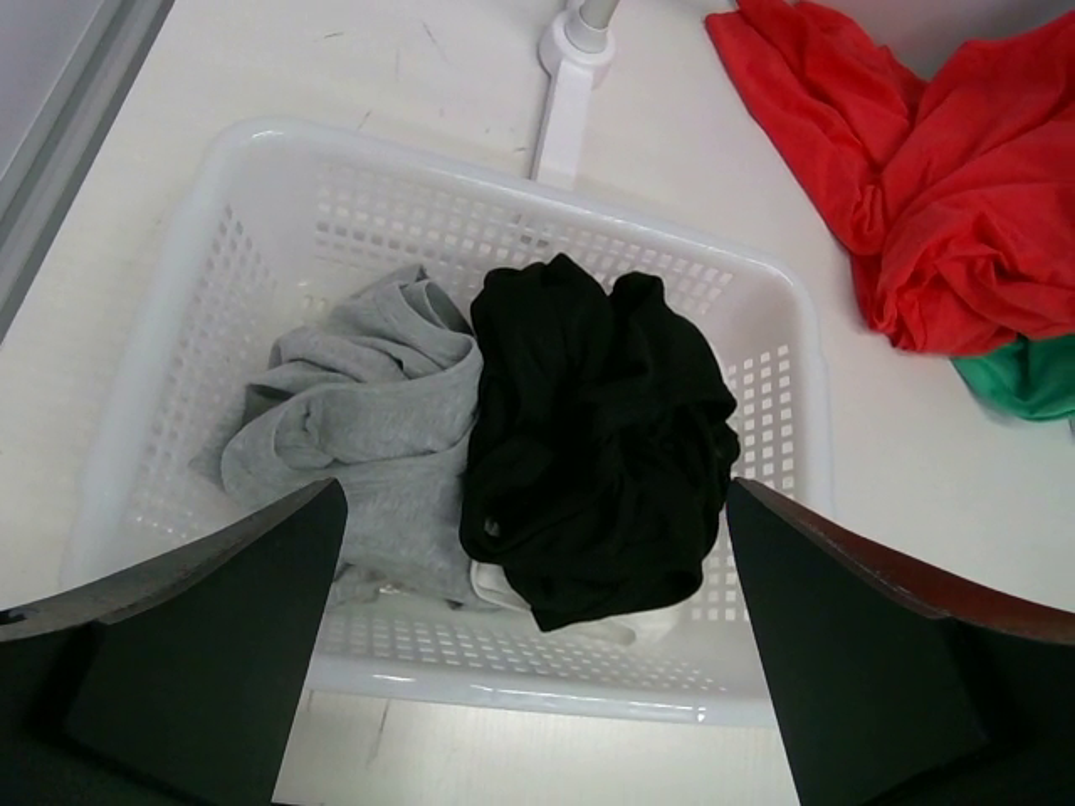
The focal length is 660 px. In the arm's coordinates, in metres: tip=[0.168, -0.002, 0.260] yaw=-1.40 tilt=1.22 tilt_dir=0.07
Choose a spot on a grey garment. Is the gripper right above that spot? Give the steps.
Grey garment: pixel (363, 402)
Where the gripper would land: (433, 569)
Offset right in the picture ≈ -0.042 m
Offset up in the picture ≈ 0.071 m
Picture right, in the arm's axes = (cos(yaw), sin(yaw)) = (cos(-1.40), sin(-1.40)) = (0.170, -0.985)
Picture up, in the arm's axes = (-sin(yaw), cos(yaw)) = (0.985, 0.170)
Move = offset right × picture right + offset up × picture up = -0.042 × (0.170, -0.985) + 0.071 × (0.985, 0.170) = (0.063, 0.053) m
Target = tip + move = (0.168, -0.002) + (0.063, 0.053) = (0.231, 0.051) m
Length of the move = √(0.063² + 0.053²) = 0.082 m
Lined up (within 0.02 m)? 0.082 ≥ 0.02, so no
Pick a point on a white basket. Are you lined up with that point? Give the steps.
White basket: pixel (299, 210)
Where the gripper would land: (433, 569)
Offset right in the picture ≈ -0.085 m
Offset up in the picture ≈ 0.189 m
Picture right, in the arm's axes = (cos(yaw), sin(yaw)) = (cos(-1.40), sin(-1.40)) = (0.170, -0.985)
Picture up, in the arm's axes = (-sin(yaw), cos(yaw)) = (0.985, 0.170)
Move = offset right × picture right + offset up × picture up = -0.085 × (0.170, -0.985) + 0.189 × (0.985, 0.170) = (0.172, 0.116) m
Target = tip + move = (0.168, -0.002) + (0.172, 0.116) = (0.340, 0.114) m
Length of the move = √(0.172² + 0.116²) = 0.207 m
Lined up (within 0.02 m)? 0.207 ≥ 0.02, so no
